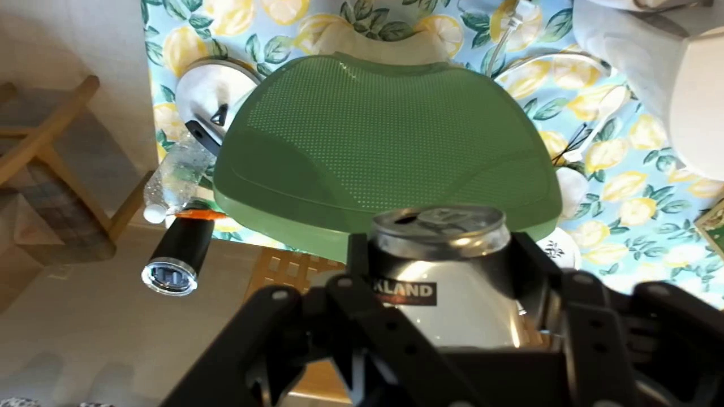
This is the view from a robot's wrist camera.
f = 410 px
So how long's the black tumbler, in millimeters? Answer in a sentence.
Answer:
The real-world length of the black tumbler comes to approximately 146 millimetres.
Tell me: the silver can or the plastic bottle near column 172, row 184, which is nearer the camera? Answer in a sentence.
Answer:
Weighing the silver can against the plastic bottle near column 172, row 184 for camera distance, the nearer is the silver can.
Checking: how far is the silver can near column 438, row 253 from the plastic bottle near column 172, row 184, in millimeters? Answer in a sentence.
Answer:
In the real scene, the silver can near column 438, row 253 and the plastic bottle near column 172, row 184 are separated by 610 millimetres, point to point.
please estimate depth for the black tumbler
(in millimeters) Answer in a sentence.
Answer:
From the viewpoint of this photo, the black tumbler is 732 millimetres away.
